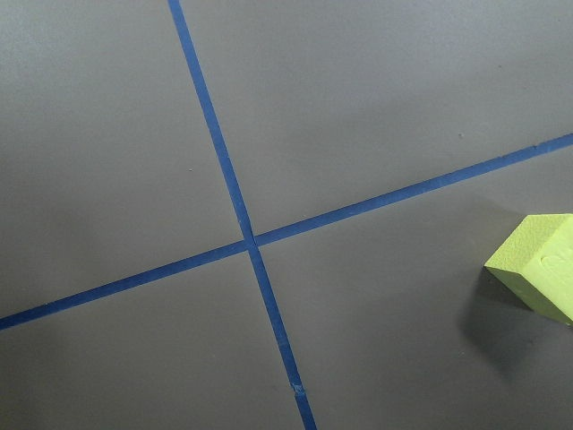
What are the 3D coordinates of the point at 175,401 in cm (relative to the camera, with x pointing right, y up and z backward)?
(-9.8, -16.1, -36.4)

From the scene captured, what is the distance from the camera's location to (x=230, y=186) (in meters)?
0.368

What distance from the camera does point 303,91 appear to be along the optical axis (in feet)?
1.212

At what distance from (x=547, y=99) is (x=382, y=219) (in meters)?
0.180

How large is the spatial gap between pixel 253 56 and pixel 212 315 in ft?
0.760

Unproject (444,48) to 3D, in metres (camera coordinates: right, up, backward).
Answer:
(0.140, 0.150, -0.369)

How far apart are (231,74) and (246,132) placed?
5.3cm

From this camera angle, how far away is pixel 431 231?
0.365 m

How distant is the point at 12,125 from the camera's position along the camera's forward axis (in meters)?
0.371

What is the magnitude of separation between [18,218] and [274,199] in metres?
0.228

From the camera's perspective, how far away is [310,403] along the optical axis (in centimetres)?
36.3

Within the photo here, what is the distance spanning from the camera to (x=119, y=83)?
37.1cm

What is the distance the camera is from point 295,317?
36.5 centimetres

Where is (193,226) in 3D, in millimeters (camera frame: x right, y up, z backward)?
(-82, -8, -368)

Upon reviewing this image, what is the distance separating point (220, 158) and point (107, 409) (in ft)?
0.795

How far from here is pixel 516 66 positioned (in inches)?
14.48

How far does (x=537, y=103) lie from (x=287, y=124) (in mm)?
221

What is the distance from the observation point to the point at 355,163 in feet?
1.206
